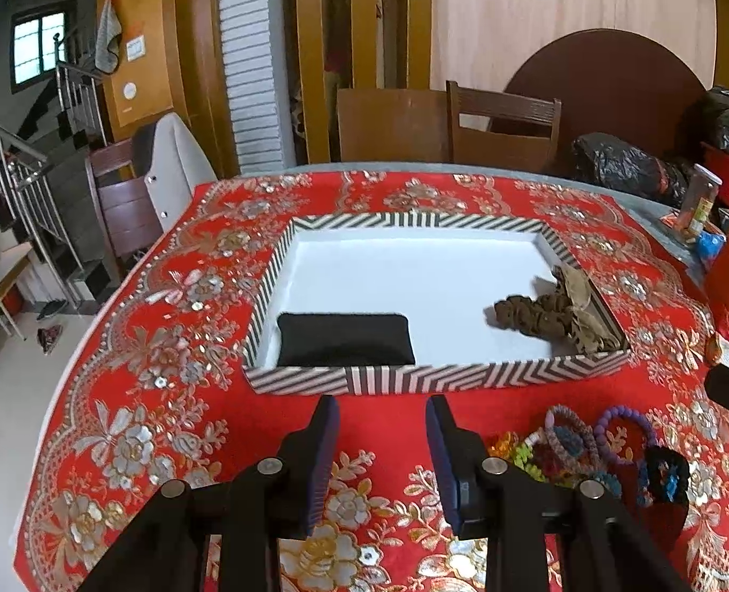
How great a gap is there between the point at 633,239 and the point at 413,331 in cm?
47.9

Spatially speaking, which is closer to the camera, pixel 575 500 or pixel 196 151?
pixel 575 500

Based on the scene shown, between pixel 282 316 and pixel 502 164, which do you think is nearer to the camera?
pixel 282 316

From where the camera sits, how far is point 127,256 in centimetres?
95.5

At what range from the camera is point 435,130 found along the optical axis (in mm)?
946

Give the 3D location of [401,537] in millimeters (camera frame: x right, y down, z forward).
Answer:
(21, 151, 165)

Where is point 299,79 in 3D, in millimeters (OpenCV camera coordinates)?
(-259, -826, 1041)

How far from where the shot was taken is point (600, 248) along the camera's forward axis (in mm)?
409

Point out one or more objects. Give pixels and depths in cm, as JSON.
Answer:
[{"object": "red floral tablecloth", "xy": [132, 346], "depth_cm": 29.9}, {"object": "black pouch", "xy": [344, 339], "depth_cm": 25.2}, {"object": "brown scrunchie", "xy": [543, 317], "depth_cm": 27.6}, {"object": "striped tray", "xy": [436, 375], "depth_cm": 22.8}]

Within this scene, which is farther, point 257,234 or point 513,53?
point 513,53

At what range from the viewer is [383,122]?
3.183 ft

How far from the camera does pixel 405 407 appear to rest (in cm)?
24.0

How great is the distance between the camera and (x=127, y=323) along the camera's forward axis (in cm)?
32.8

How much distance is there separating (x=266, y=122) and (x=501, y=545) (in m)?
1.26

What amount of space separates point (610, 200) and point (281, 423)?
74.5 cm

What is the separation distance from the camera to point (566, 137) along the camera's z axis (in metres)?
0.94

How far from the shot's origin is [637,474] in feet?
0.52

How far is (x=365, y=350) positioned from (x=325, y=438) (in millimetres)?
156
